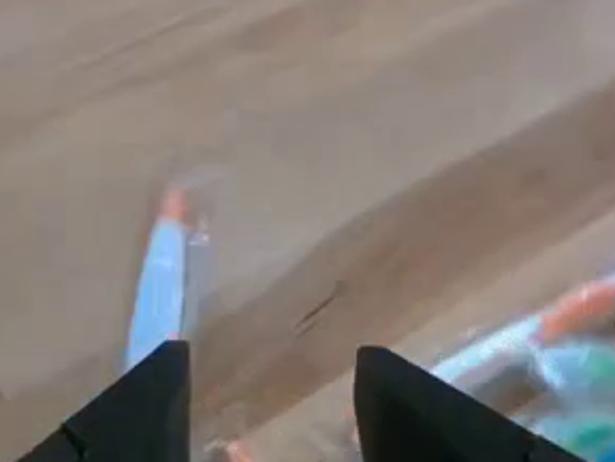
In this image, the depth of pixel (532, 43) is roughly 0.277 m.
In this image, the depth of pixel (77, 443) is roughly 0.068 m.
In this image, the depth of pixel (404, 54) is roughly 0.251 m.
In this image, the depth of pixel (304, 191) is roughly 0.227 m.
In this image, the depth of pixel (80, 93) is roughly 0.198 m.
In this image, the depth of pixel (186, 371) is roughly 0.097 m.
